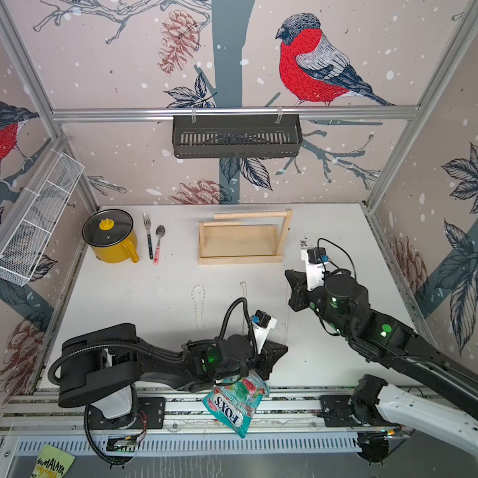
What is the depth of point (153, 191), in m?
1.22
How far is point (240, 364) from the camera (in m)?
0.58
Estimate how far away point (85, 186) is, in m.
1.16
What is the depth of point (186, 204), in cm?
126.7
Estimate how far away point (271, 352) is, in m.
0.67
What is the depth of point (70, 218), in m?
1.12
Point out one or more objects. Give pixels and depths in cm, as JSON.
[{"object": "spoon with pink handle", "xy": [160, 230], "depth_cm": 113.0}, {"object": "yellow pot with glass lid", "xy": [112, 235], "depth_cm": 97.6}, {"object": "fork with green handle", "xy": [146, 216], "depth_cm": 117.8}, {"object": "white wire mesh shelf", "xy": [16, 264], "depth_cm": 73.3}]
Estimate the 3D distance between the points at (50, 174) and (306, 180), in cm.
92.3
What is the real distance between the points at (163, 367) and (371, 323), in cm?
39.4
